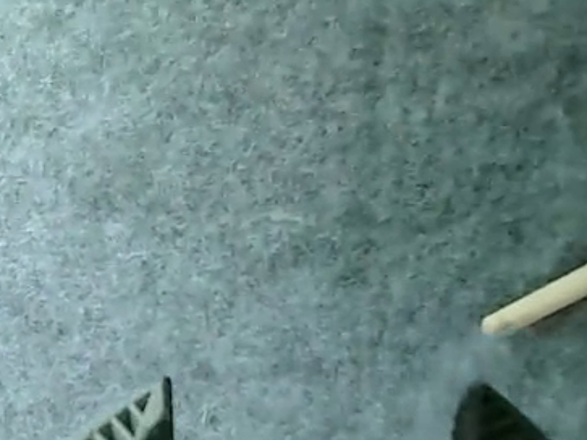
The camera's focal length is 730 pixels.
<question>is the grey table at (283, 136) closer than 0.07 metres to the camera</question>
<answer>no</answer>
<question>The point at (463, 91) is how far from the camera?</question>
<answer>0.168 metres</answer>
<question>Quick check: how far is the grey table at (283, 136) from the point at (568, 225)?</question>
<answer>0.066 metres</answer>
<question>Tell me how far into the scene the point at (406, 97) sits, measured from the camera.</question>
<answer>0.170 metres</answer>
